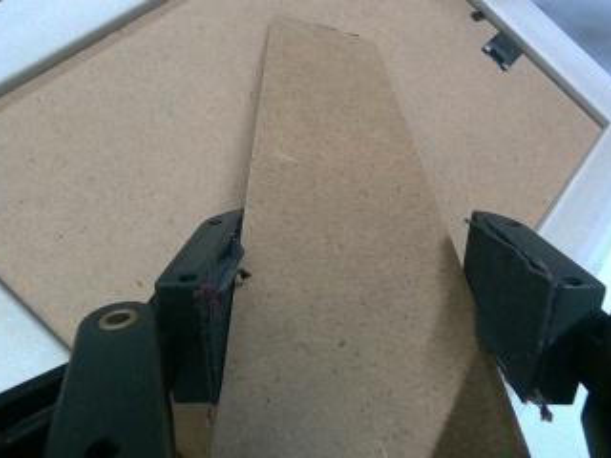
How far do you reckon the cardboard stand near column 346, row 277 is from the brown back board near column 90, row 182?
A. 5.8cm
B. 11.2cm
B
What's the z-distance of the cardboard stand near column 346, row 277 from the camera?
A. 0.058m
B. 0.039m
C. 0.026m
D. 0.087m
D
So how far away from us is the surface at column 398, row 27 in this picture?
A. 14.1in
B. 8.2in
B
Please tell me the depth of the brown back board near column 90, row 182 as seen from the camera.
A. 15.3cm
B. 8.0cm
A
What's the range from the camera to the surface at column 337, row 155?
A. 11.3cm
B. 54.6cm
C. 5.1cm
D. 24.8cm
A
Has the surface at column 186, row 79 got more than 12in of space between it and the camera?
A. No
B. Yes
A
